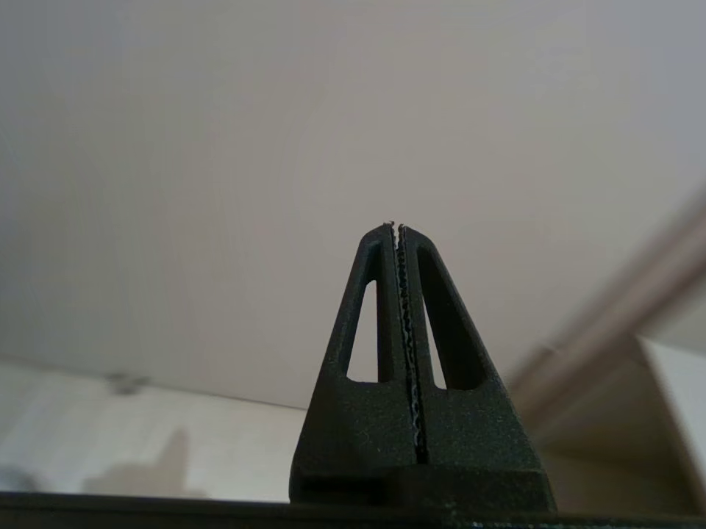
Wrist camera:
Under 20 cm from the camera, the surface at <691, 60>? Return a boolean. false
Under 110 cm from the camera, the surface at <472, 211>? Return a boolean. true
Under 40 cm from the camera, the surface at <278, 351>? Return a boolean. false
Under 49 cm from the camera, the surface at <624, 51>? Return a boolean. true
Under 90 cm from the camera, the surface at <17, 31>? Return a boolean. true
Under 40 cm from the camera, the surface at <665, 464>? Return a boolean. false
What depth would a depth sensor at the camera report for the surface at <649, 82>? It's roughly 40.1 cm from the lens.
